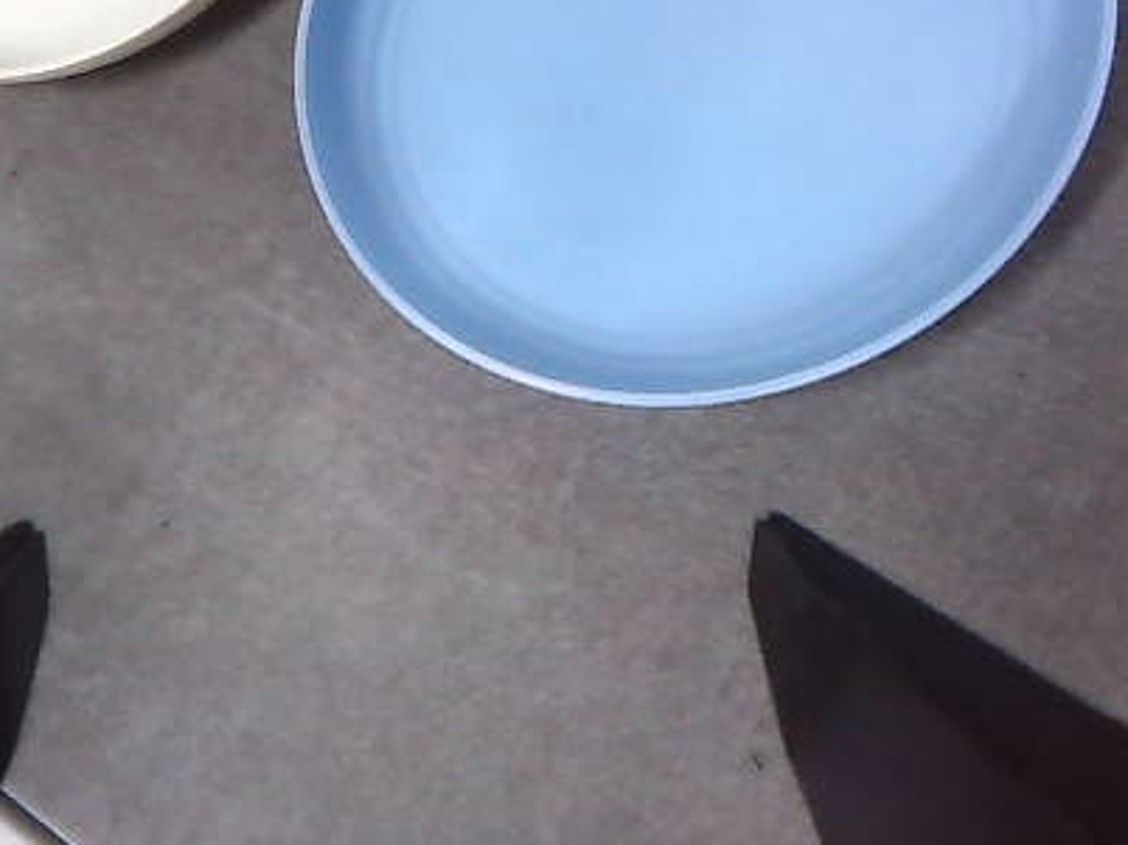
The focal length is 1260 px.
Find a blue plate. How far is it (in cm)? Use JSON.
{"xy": [708, 15], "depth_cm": 33.6}
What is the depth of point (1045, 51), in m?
0.30
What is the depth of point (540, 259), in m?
0.33
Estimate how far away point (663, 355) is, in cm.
30.9
